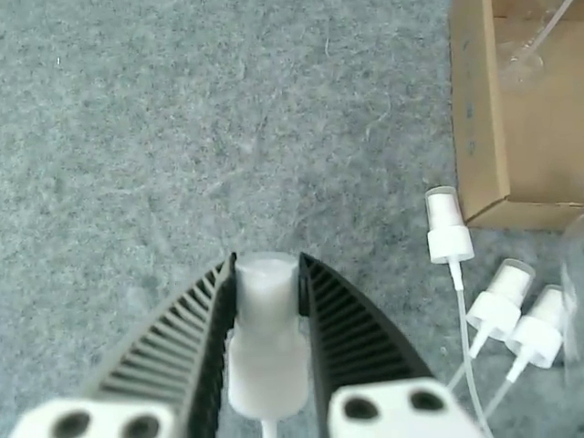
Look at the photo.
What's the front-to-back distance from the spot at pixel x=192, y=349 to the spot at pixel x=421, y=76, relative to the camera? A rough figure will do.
7 in.

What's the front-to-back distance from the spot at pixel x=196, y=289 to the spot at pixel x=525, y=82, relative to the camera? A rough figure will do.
6 in.

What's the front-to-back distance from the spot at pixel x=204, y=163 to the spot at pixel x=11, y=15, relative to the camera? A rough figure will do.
2 in.

